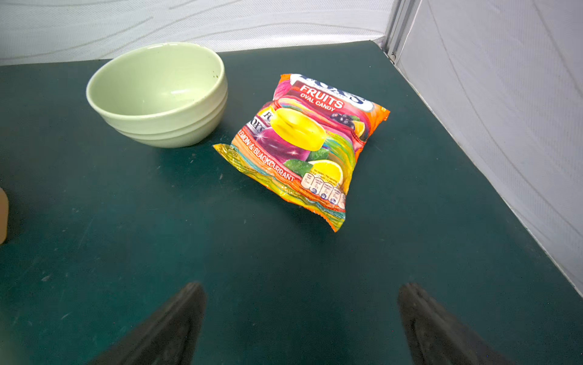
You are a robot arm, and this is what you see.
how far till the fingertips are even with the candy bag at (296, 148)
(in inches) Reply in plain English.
The candy bag: 4.4 inches.
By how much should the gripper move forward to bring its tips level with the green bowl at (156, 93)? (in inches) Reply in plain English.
Roughly 7.4 inches ahead of the tips.
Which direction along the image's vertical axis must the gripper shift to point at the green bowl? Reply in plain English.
Up, as the camera sees it.
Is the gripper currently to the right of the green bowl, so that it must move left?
Yes
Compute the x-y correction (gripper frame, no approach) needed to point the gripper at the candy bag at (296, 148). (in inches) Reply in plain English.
You'd move 0.1 inches to the left and 1.1 inches up.
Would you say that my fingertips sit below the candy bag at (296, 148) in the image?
Yes.
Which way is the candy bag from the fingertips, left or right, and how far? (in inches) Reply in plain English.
For the candy bag: 0.1 inches to the left.
